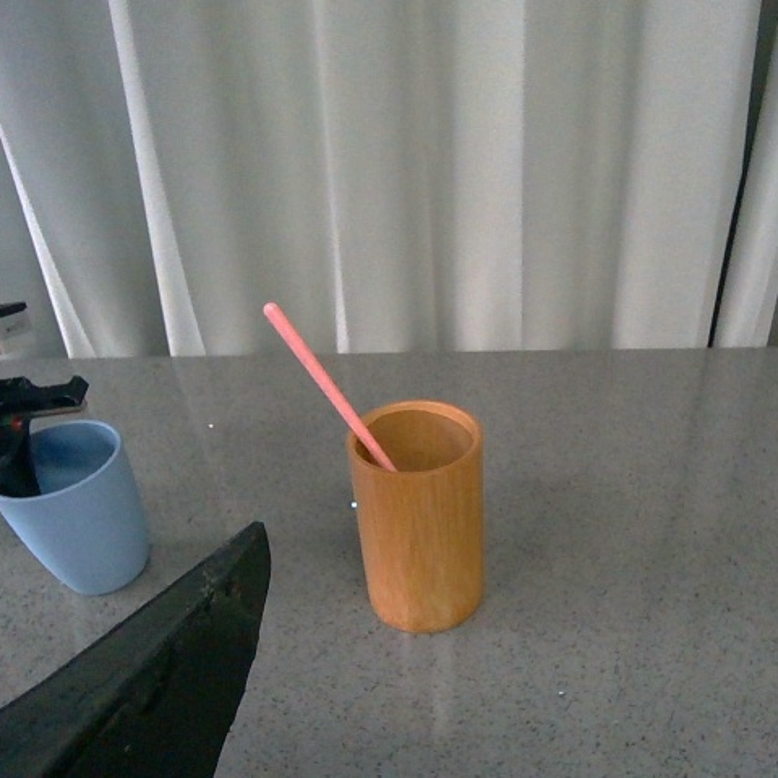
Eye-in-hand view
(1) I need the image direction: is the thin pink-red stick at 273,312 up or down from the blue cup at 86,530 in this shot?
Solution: up
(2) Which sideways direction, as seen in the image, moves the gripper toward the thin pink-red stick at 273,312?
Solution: left
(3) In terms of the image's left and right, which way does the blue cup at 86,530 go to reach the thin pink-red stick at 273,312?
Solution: right
